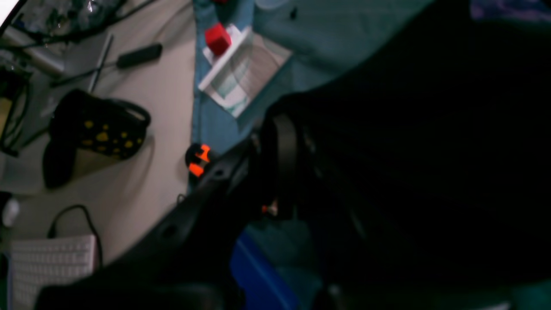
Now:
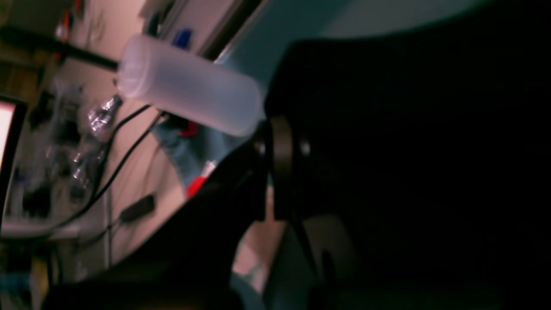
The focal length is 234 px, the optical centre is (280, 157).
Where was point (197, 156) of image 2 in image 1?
[221, 20]
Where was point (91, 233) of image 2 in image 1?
[75, 71]
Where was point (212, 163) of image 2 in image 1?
[233, 26]
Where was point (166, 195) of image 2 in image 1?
[176, 47]
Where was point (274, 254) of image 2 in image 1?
[262, 94]
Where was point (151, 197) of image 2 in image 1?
[160, 46]
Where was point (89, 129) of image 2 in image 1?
out of view
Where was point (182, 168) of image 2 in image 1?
[203, 26]
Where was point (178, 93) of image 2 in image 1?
out of view
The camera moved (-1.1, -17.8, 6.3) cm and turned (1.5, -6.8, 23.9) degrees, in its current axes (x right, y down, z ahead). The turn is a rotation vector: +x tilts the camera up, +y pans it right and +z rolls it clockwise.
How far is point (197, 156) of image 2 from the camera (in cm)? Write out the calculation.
Same point in image 1: (221, 20)
Lens distortion: small
Without the rotation = (221, 20) rotated by (-1.5, 6.8, -23.9) degrees = (203, 61)
Shift in y = 61 − 156 = -95 px
Pixels from centre = 61 − 157 = -96 px
Depth = (focal length × move down − pixels from centre × move ahead) ÷ shift = (234 × (-17.8) − (-96) × 6.3) ÷ (-95) = (-4165.2 − (-604.8)) ÷ (-95) = -3560.4 ÷ (-95) = 37.5 cm
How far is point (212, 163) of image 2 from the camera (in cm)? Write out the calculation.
Same point in image 1: (233, 26)
Lens distortion: small
Without the rotation = (233, 26) rotated by (-1.5, 6.8, -23.9) degrees = (216, 61)
Shift in y = 61 − 163 = -102 px
Pixels from centre = 61 − 157 = -96 px
Depth = (focal length × move down − pixels from centre × move ahead) ÷ shift = (234 × (-17.8) − (-96) × 6.3) ÷ (-102) = (-4165.2 − (-604.8)) ÷ (-102) = -3560.4 ÷ (-102) = 34.9 cm
